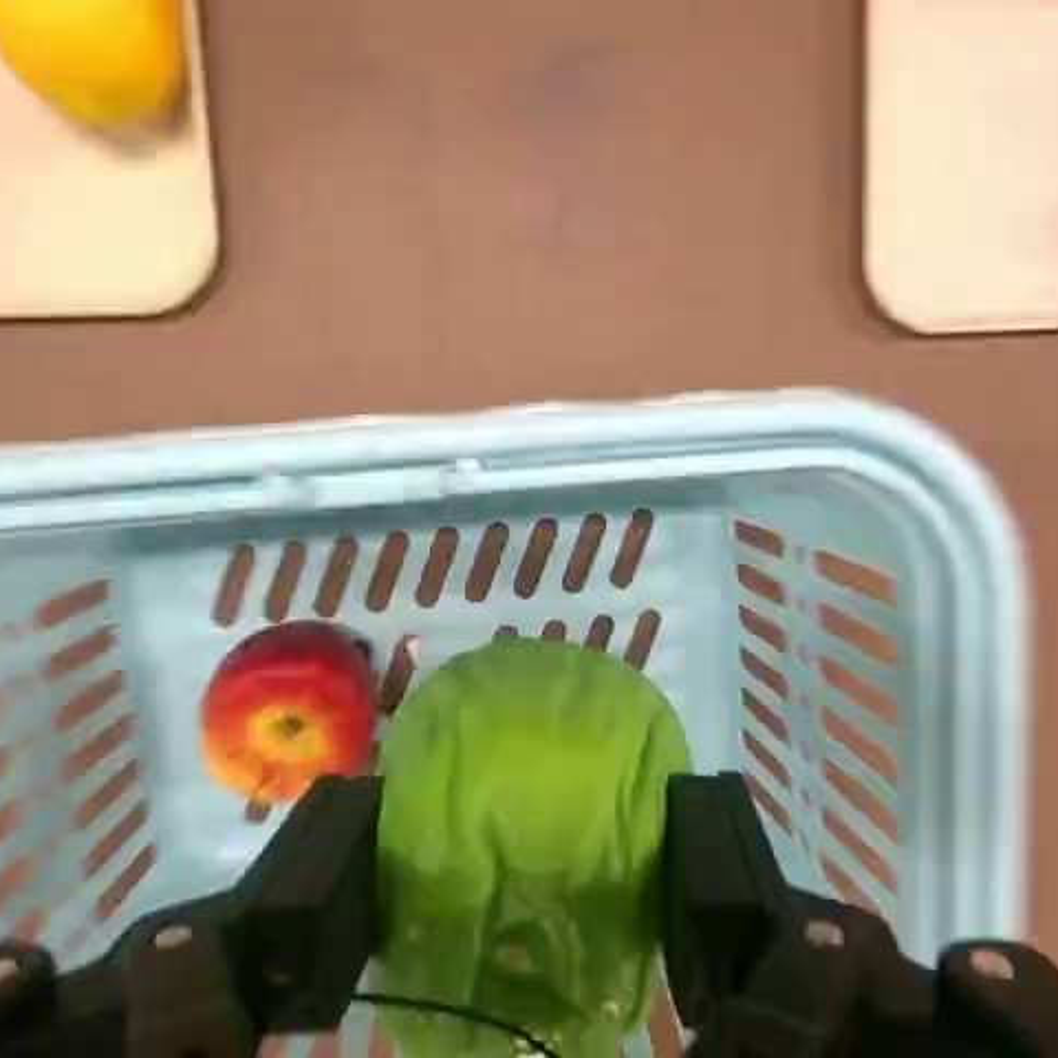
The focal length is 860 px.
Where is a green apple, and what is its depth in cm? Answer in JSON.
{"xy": [527, 816], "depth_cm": 12.2}
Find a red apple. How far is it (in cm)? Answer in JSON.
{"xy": [283, 710], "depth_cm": 31.8}
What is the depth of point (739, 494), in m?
0.35
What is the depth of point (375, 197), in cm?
34.8
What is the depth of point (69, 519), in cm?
19.0
